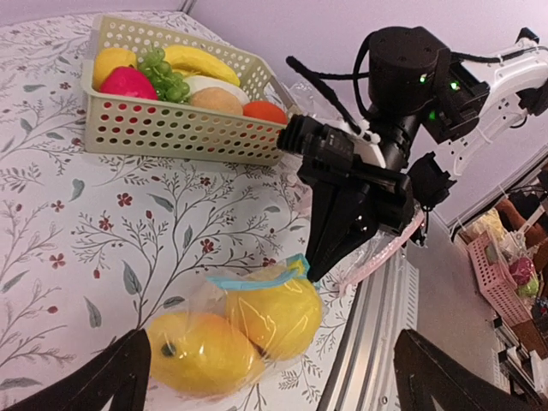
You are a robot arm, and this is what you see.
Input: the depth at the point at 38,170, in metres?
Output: 0.222 metres.
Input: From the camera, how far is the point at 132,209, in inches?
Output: 10.4 inches.
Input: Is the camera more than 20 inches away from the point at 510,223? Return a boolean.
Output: True
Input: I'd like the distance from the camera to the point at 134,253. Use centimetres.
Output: 23.9 centimetres.
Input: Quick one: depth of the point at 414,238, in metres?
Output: 0.572 metres.
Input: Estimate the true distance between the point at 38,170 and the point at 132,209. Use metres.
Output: 0.108 metres.
